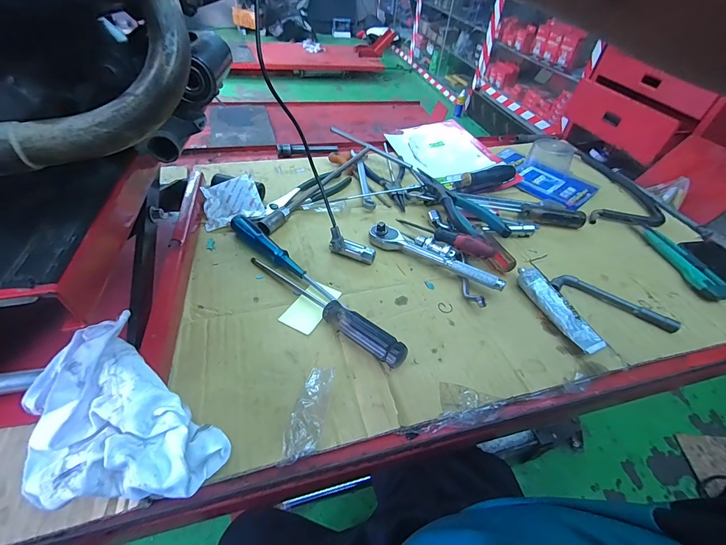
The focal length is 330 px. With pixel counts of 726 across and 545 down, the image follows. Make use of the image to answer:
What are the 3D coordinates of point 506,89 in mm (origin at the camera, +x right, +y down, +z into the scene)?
(997, -1276, 2312)

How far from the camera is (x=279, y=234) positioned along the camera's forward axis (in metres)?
0.489

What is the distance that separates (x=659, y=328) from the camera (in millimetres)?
413

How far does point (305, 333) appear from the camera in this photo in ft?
1.209

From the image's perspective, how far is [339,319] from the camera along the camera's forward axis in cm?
36.5

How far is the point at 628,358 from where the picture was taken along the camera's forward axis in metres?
0.379

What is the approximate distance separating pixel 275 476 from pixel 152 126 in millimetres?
279

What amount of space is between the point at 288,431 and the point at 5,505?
0.209 meters

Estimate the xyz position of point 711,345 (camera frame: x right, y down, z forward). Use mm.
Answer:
(433, 90, 412)

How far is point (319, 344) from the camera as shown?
0.361 metres

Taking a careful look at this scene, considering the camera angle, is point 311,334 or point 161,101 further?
point 311,334

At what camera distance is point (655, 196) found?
0.659 m

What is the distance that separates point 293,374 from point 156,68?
0.889 feet

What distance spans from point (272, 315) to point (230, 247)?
0.458 feet

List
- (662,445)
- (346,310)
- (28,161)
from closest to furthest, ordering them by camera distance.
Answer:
(28,161) < (346,310) < (662,445)

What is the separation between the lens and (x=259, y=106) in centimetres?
212.1

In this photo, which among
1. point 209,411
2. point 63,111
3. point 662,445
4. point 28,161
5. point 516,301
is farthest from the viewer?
point 662,445

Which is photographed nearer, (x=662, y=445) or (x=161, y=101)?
(x=161, y=101)

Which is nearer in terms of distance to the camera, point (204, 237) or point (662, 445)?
point (204, 237)

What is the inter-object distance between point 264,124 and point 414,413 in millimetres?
1990

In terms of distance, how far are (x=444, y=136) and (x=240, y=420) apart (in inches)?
27.09

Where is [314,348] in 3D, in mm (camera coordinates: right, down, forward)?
(-53, 82, 358)

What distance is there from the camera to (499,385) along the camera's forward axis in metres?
0.338
